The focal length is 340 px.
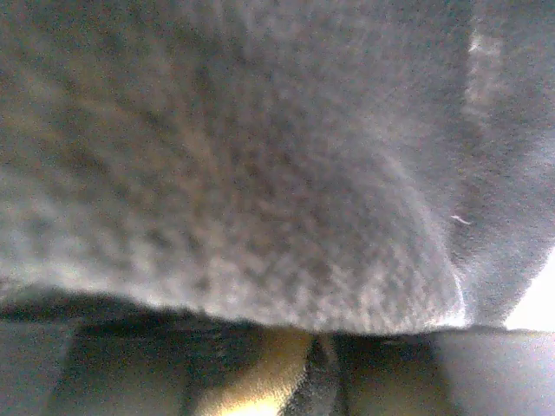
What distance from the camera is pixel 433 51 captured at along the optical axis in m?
0.180

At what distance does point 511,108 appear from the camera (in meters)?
0.194

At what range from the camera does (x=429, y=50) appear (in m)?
0.179
